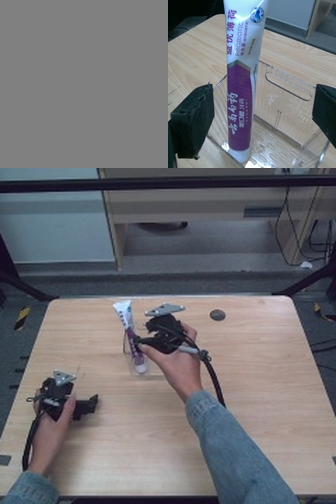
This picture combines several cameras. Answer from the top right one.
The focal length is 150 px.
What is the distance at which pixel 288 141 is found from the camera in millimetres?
223

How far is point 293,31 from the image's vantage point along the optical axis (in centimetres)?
142.6

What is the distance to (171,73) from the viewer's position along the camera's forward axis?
1.049 ft

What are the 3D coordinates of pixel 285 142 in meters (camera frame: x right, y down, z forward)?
(0.050, 0.085, 0.222)

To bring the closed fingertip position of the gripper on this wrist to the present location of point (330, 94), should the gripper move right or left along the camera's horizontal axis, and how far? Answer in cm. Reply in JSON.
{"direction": "right", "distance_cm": 3.6}

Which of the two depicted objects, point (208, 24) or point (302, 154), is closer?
point (302, 154)

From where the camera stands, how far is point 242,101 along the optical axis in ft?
0.519

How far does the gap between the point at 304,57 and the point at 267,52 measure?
0.084 metres

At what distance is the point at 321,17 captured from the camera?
4.663ft

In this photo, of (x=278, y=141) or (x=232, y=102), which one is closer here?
(x=232, y=102)

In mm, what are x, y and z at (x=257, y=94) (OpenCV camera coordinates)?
(7, 14, 202)

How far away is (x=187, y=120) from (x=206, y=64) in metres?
0.285

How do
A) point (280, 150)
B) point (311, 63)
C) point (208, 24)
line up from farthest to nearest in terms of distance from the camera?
point (208, 24), point (311, 63), point (280, 150)

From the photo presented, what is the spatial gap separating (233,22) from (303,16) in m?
1.360

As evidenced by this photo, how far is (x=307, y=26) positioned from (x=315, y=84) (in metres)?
1.216

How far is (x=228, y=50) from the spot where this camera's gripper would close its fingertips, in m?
0.054

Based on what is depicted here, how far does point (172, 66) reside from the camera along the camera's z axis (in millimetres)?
334

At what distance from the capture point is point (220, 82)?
0.155m

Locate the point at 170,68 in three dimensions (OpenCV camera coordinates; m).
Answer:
(-0.178, -0.033, 0.330)

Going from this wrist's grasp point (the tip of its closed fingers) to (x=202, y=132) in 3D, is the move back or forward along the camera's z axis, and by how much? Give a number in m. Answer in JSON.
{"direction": "back", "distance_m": 0.034}

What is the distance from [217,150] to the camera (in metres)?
0.221

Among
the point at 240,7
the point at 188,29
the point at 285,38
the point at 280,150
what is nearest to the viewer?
the point at 240,7

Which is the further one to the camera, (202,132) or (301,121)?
(301,121)

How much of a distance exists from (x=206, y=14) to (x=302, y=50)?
1.461 meters

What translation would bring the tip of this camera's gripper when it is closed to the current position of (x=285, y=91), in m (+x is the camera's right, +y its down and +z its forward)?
(0.028, 0.002, 0.055)

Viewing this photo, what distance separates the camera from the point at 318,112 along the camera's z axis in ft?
0.313

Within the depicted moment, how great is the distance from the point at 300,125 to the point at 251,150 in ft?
0.262
